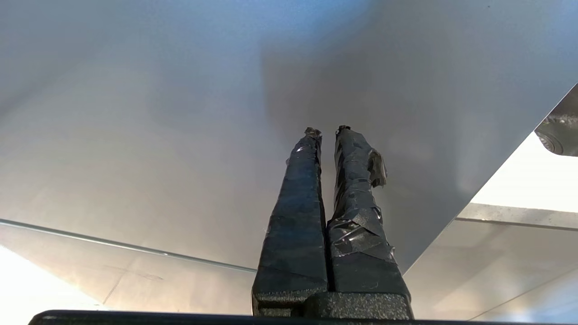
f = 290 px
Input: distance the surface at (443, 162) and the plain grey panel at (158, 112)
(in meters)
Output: My estimate is 0.294 m.
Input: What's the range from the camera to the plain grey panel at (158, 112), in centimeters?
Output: Close to 28.8 cm.
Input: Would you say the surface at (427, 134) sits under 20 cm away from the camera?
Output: No.
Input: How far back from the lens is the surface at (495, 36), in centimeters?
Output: It's 22.4 cm away.
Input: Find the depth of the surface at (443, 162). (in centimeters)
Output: The camera is 30.8 cm from the surface at (443, 162).
